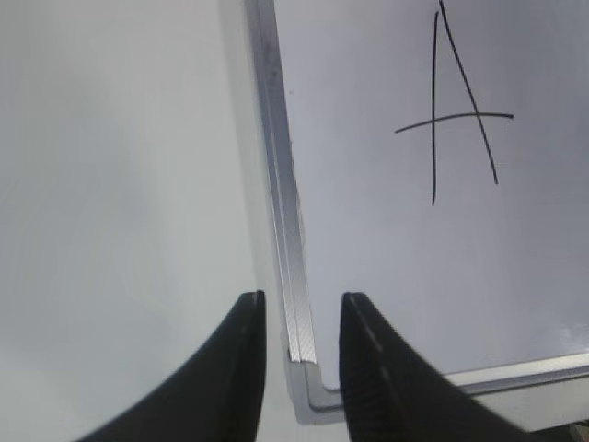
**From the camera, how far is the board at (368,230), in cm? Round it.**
The camera is 35 centimeters from the board at (368,230).

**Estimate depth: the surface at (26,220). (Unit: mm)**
The surface at (26,220) sits about 321 millimeters away.

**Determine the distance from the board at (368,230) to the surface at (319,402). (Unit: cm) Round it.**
Somewhere around 14 centimeters.

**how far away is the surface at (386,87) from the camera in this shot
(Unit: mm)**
Depth: 339 millimeters.

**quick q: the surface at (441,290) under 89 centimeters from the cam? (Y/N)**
Y.

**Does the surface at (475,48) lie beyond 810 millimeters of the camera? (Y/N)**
N.

